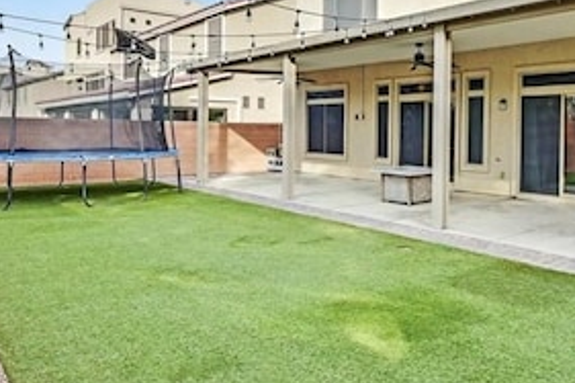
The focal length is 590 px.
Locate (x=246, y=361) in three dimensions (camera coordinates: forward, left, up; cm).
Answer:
(330, 19, -88)

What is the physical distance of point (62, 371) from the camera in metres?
3.29

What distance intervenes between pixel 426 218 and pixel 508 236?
1.43 m

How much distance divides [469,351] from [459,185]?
23.6ft

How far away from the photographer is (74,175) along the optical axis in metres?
12.9

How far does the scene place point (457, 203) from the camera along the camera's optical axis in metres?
8.64

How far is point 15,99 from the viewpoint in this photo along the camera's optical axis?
9.97 m

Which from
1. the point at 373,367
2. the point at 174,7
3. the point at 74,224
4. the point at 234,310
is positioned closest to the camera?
the point at 373,367

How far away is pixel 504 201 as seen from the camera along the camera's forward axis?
28.7ft

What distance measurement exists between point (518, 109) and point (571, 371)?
6839 mm

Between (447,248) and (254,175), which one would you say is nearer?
(447,248)

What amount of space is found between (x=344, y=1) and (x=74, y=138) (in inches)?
237

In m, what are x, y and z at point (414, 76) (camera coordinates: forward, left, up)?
(10.97, -2.45, 2.20)

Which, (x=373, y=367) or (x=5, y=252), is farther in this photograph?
(x=5, y=252)

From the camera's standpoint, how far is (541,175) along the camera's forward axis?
29.0 feet

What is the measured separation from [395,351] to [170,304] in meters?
1.71

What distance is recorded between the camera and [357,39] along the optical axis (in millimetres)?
8152

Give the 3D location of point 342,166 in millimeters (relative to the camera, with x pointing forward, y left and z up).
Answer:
(13033, -1275, 566)

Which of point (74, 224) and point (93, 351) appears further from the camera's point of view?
point (74, 224)

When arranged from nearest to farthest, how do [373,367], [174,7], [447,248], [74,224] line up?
[373,367] < [447,248] < [74,224] < [174,7]

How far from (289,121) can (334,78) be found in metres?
4.23

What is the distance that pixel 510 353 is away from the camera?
3.21 metres

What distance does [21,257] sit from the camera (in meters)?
5.97
